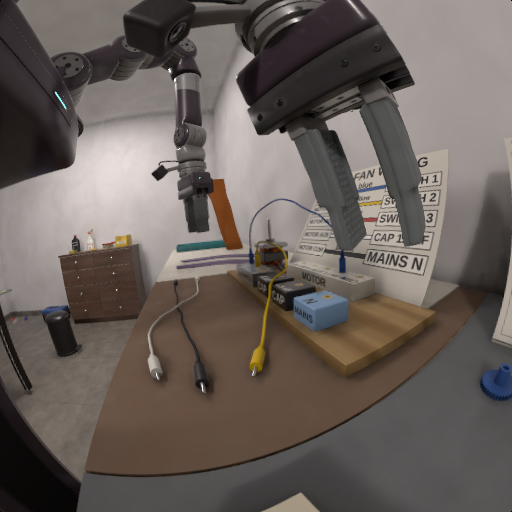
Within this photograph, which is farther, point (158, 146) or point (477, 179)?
point (158, 146)

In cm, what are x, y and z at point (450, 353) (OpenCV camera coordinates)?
(19.8, 9.9, 14.3)

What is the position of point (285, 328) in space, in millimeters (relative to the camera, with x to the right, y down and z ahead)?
(38, 93, 268)

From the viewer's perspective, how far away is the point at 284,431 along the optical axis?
0.111m

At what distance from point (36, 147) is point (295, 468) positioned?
40.1 centimetres

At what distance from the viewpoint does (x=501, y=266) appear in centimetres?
21.6

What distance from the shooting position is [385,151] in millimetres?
82

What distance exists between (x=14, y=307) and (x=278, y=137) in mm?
4314

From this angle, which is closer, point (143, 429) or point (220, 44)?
point (143, 429)

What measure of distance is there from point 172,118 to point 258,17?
3230mm

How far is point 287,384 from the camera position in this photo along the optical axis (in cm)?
16.2

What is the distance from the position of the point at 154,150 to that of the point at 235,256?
2.418 m

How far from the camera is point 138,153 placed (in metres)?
2.401

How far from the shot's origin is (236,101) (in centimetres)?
159.4

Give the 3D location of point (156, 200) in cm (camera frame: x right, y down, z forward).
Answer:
(-129.4, -72.2, 257.0)

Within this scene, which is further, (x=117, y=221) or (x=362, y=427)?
(x=117, y=221)

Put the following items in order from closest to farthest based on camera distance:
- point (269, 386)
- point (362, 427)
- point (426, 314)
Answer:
point (362, 427) < point (269, 386) < point (426, 314)

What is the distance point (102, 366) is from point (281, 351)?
1.775 m

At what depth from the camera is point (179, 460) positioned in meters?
0.085

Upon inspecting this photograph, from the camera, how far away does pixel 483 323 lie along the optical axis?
16.3 cm

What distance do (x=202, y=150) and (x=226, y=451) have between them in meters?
0.533

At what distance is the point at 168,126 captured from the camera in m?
2.481

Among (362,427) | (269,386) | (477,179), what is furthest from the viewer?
(477,179)
